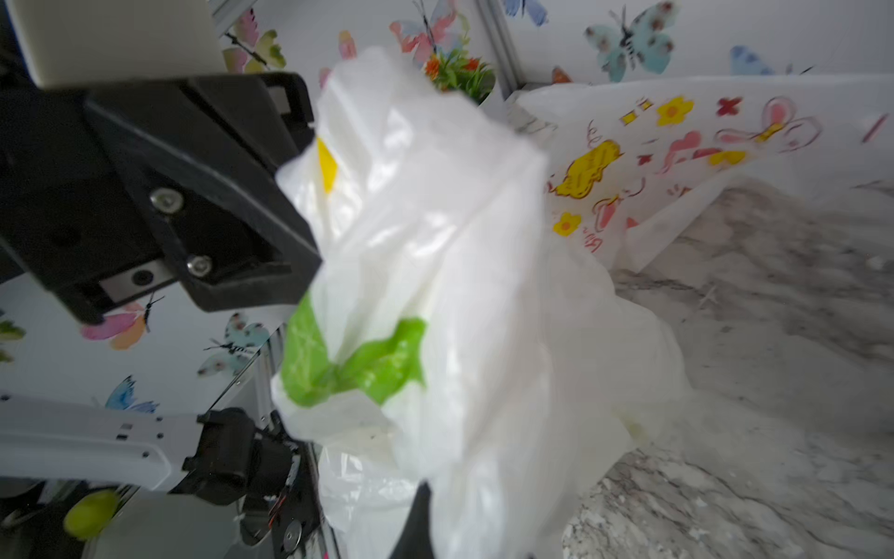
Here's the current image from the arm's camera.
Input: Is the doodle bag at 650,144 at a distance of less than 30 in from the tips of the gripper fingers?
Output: Yes
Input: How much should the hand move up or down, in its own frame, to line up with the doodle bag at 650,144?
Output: Up by 2.2 in
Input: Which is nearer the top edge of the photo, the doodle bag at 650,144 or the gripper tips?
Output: The doodle bag at 650,144
